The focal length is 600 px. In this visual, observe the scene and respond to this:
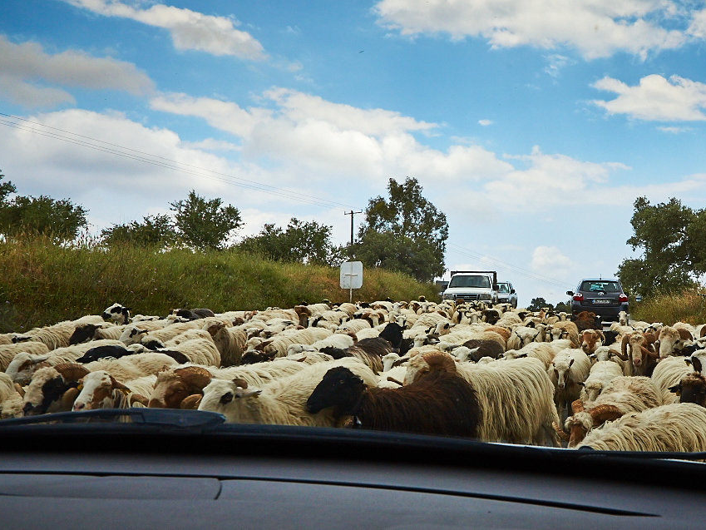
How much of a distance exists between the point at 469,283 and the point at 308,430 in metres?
25.8

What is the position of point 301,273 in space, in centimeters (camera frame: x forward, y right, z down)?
(2935, -250, 41)

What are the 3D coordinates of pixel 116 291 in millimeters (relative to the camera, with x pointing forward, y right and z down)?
(15602, -6069, 685)

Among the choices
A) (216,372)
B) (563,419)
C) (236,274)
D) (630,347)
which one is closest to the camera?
(216,372)

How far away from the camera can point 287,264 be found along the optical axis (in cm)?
3198

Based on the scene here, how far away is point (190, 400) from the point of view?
182 inches

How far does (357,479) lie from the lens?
166cm

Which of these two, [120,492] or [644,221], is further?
[644,221]

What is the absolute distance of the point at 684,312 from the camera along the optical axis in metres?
21.4

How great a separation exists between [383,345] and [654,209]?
4188cm

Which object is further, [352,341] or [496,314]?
[496,314]

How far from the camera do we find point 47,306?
12.9 m

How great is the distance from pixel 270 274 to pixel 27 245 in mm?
12057

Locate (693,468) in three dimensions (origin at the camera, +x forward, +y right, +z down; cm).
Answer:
(163, 95, 57)

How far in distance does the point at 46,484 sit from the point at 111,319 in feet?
35.3

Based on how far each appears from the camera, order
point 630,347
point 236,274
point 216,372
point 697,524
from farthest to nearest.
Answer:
point 236,274 → point 630,347 → point 216,372 → point 697,524

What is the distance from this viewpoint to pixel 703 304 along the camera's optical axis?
20626 millimetres

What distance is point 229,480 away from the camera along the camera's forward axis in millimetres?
1623

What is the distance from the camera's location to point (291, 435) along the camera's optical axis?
183 cm

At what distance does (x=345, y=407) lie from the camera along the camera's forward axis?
453 cm

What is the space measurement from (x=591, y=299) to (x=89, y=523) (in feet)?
71.9

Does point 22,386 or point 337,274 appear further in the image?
point 337,274

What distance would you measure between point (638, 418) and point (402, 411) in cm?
180
